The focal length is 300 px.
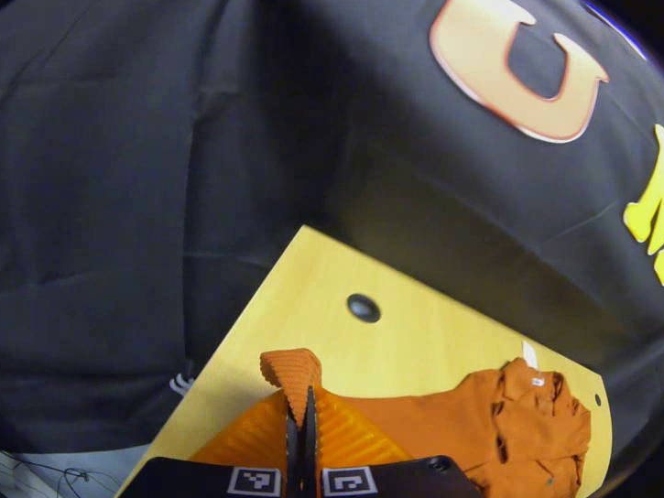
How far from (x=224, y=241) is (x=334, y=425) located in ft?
1.547

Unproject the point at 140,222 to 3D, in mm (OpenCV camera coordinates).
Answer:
(-284, -50, 370)

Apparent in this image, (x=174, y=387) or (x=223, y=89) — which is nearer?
(x=223, y=89)

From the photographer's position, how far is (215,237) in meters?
0.501

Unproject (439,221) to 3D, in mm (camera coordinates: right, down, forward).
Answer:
(163, -48, 423)

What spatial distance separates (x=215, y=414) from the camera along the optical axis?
0.614 feet

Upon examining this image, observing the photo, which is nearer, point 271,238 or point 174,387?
point 271,238

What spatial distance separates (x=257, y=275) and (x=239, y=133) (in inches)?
12.53

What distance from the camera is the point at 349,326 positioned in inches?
13.69

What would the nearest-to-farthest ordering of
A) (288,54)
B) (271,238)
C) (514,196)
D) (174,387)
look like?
(288,54)
(514,196)
(271,238)
(174,387)

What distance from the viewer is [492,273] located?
446mm

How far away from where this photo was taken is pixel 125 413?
49.9cm

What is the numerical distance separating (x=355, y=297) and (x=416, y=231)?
153 mm

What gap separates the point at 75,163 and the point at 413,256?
0.517 m

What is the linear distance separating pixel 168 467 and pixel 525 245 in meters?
0.501

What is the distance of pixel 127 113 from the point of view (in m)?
0.255

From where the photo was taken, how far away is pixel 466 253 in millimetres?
439

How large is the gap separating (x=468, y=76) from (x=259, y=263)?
0.512m

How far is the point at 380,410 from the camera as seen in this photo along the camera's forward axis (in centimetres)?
25.1

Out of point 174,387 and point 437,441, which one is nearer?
point 437,441

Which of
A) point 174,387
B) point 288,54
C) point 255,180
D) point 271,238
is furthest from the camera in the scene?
point 174,387

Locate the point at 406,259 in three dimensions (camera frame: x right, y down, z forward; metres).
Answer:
(0.125, 0.019, 0.481)

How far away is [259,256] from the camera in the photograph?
55.3 cm
